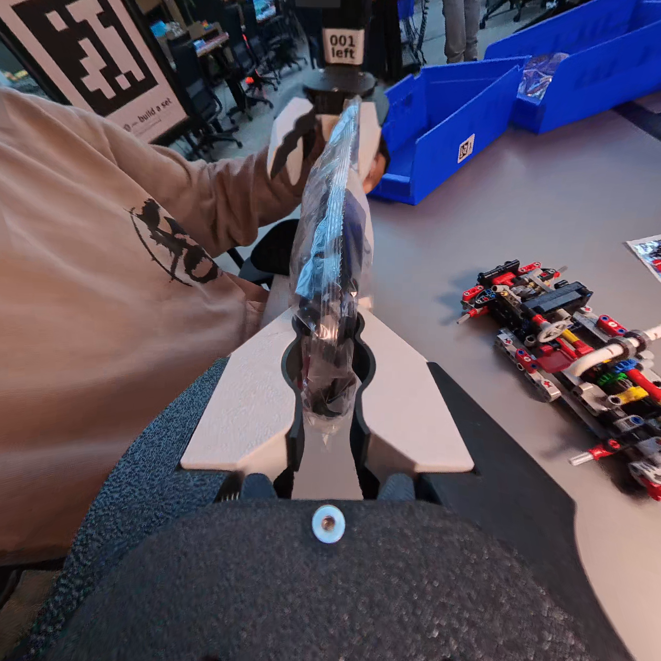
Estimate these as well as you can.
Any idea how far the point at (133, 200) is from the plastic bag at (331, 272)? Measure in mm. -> Approx. 355mm
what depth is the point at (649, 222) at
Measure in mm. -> Approx. 319mm
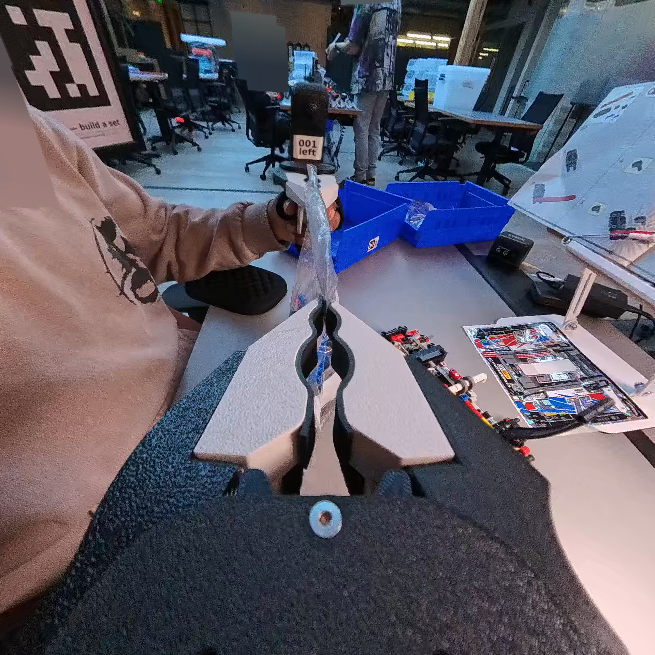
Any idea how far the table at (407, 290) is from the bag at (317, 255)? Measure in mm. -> Approx. 453mm
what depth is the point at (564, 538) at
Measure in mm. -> Approx. 268mm
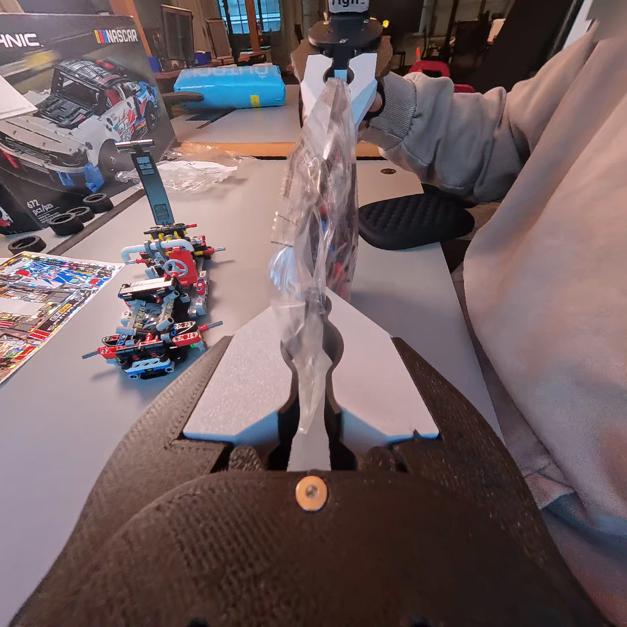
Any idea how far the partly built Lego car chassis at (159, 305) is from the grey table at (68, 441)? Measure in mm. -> Approx. 135mm
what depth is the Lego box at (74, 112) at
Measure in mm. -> Approx. 474mm
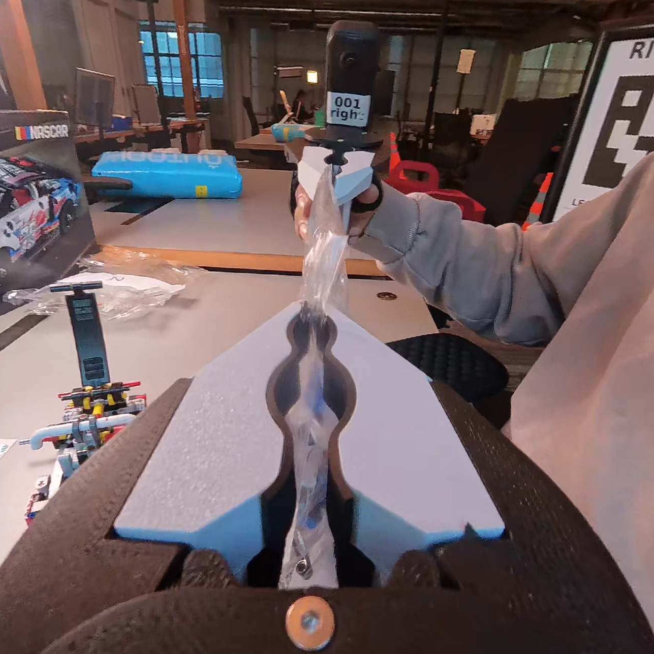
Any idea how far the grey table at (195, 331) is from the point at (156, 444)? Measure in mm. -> Approx. 527mm
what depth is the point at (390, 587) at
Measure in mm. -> Approx. 56mm
